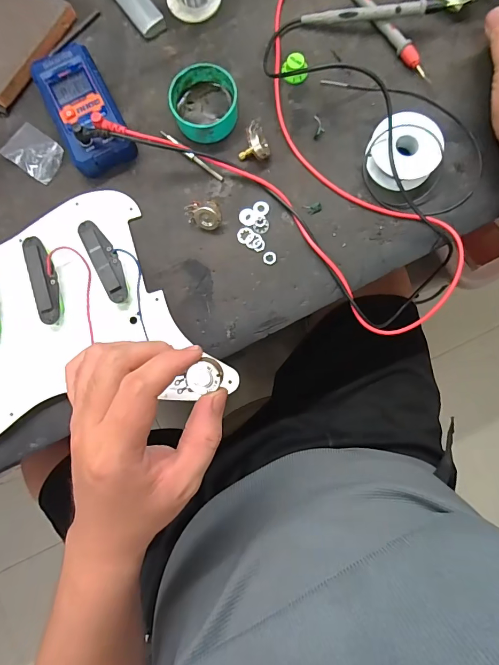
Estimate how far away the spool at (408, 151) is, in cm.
32.7
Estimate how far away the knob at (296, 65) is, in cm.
34.5
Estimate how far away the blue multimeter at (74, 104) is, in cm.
34.1
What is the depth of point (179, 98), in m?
0.325
